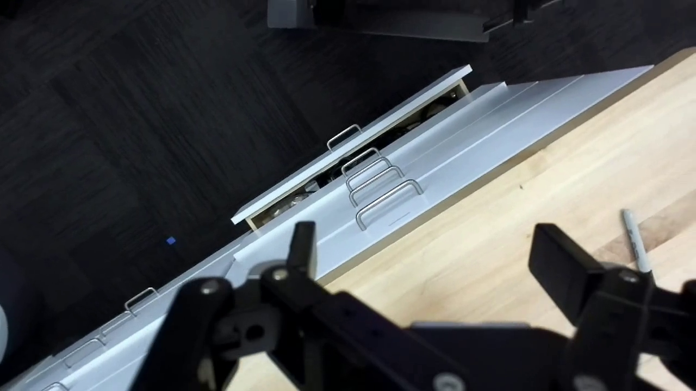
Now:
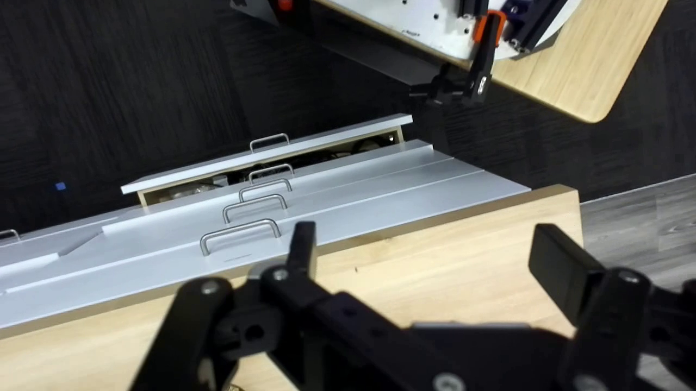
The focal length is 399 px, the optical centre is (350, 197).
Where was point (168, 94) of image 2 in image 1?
[237, 127]
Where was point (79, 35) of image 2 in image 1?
[148, 102]
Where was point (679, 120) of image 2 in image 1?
out of view
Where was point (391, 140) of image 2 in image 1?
[454, 96]
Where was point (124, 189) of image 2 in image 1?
[234, 220]
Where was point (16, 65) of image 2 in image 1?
[105, 147]
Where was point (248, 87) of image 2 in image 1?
[303, 96]
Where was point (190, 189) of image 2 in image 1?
[286, 204]
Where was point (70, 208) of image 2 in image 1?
[184, 257]
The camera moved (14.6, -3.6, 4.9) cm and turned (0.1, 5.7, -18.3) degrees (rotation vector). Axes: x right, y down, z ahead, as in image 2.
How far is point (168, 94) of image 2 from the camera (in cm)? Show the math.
Match in image 1: (237, 127)
Lens distortion: small
Without the rotation = (237, 127) rotated by (-0.1, -5.7, 18.3) degrees = (222, 86)
Shift in x = 222 − 168 = 54 px
Pixels from centre = 222 − 350 = -128 px
Depth = (focal length × move right − pixels from centre × move ahead) / shift = (399 × 14.6 − (-128) × 4.9) / 54 = (5825.4 − (-627.2)) / 54 = 6452.6 / 54 = 119.5 cm
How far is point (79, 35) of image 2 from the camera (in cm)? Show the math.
Match in image 1: (148, 102)
Lens distortion: small
Without the rotation = (148, 102) rotated by (-0.1, -5.7, 18.3) degrees = (139, 29)
Shift in x = 139 − 79 = 60 px
Pixels from centre = 139 − 350 = -211 px
Depth = (focal length × move right − pixels from centre × move ahead) / shift = (399 × 14.6 − (-211) × 4.9) / 60 = (5825.4 − (-1033.9)) / 60 = 6859.3 / 60 = 114.3 cm
